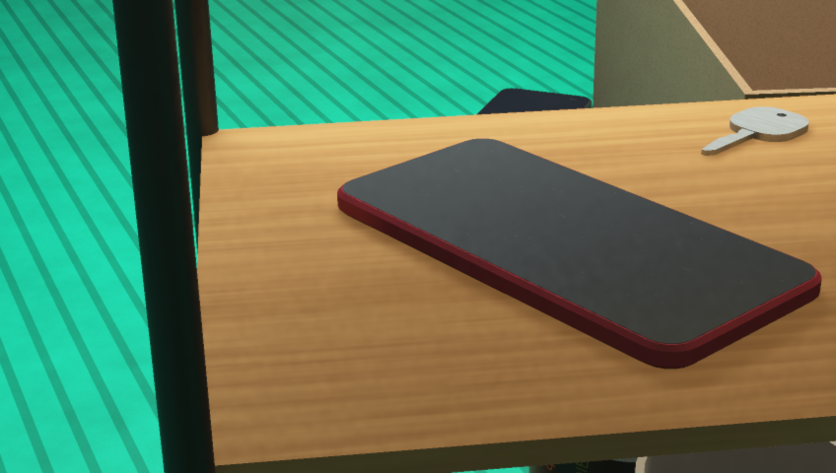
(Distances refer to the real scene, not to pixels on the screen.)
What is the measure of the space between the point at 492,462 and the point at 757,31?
0.77 meters

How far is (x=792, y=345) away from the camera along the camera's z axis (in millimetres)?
429

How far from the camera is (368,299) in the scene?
18.08 inches

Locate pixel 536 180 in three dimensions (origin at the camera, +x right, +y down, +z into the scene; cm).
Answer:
(4.3, -2.0, 52.1)

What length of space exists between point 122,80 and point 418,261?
0.17 m

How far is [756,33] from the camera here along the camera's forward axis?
109.0cm

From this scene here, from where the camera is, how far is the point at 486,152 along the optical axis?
1.792 ft

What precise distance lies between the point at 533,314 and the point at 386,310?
4.5 cm

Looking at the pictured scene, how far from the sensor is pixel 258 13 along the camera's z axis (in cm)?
140.2

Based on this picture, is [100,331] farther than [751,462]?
Yes

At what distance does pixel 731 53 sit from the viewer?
1096 mm

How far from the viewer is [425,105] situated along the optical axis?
45.84 inches

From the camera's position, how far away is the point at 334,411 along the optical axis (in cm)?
40.0

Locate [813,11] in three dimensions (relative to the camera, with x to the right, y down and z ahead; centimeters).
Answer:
(29.5, -16.8, 108.5)

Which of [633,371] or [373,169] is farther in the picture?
[373,169]

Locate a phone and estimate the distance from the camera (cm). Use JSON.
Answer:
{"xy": [584, 250], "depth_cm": 46.9}

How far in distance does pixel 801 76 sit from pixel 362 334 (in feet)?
2.46

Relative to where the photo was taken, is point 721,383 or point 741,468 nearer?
point 721,383
